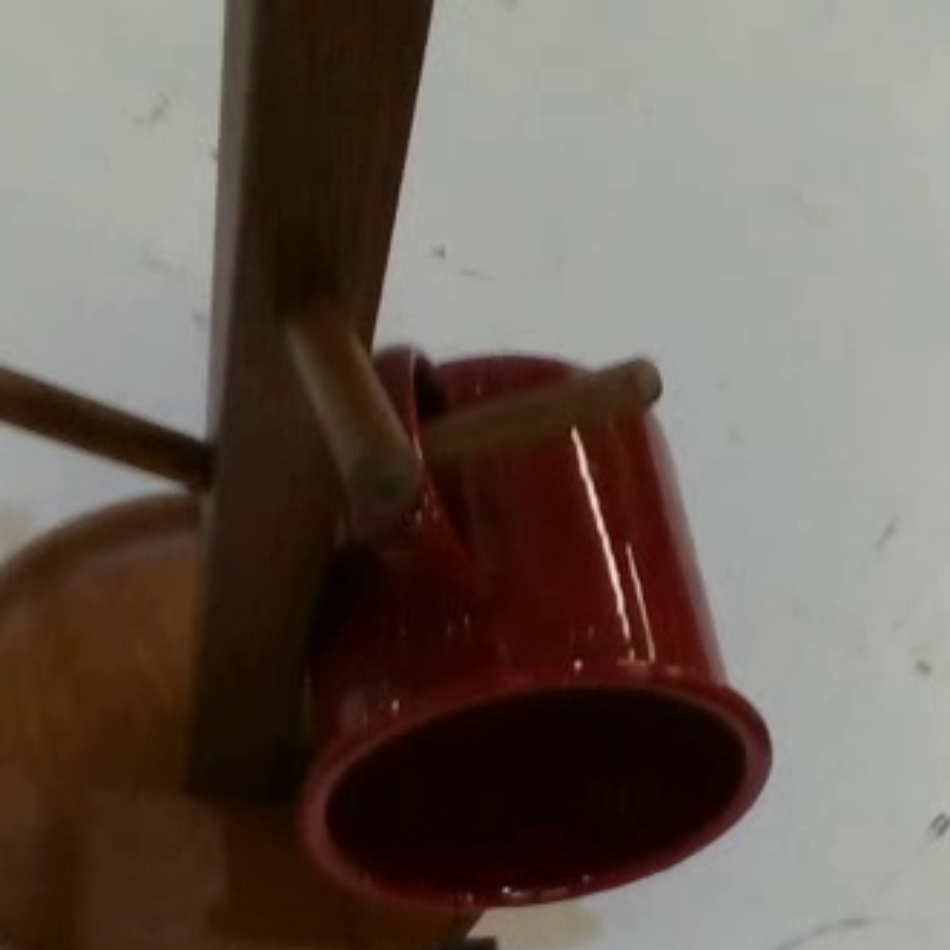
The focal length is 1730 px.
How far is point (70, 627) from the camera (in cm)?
44.2
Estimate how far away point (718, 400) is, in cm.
54.4
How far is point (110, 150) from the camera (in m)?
0.541
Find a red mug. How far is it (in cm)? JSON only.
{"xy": [535, 733], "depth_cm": 42.0}
